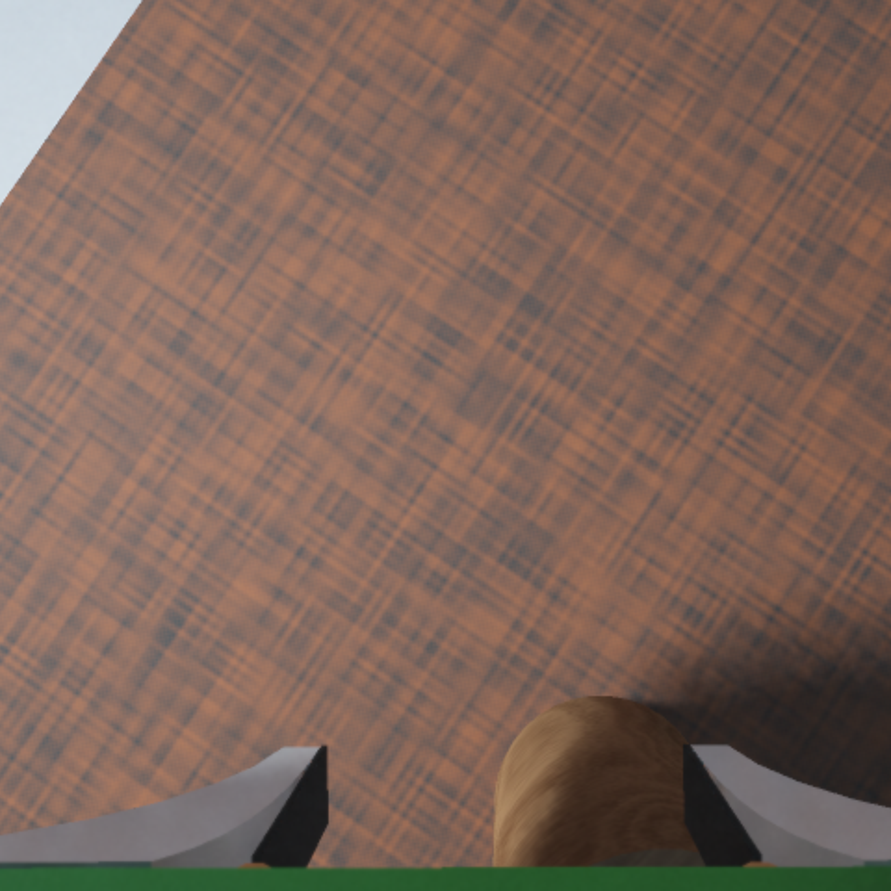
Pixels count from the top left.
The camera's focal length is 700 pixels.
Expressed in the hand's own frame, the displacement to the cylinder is 2 cm to the right, 2 cm down and 3 cm forward.
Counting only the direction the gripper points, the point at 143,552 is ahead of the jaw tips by 8 cm.
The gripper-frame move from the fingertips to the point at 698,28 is 5 cm to the right, 16 cm up and 8 cm forward.
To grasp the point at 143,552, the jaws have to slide left.
